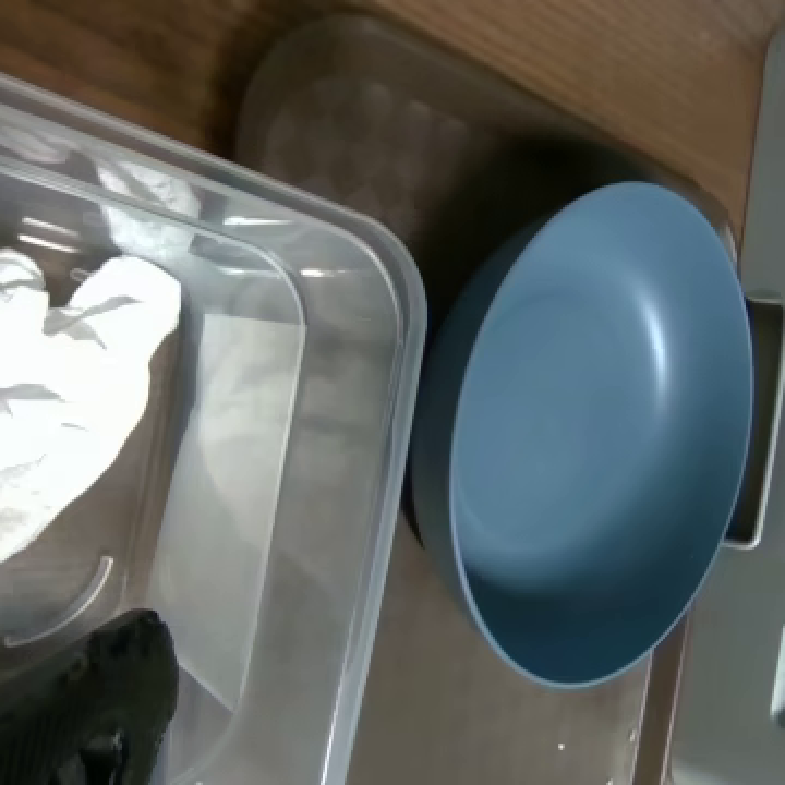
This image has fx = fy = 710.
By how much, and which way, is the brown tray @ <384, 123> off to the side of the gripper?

left: 0.035 m

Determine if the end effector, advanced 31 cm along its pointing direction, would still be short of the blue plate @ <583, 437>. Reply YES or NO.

NO

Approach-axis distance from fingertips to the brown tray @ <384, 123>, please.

roughly 0.189 m

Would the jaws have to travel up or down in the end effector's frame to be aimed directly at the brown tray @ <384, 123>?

up

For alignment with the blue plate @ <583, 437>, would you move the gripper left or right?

right

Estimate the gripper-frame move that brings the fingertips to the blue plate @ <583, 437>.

right: 0.045 m, down: 0.095 m, forward: 0.224 m

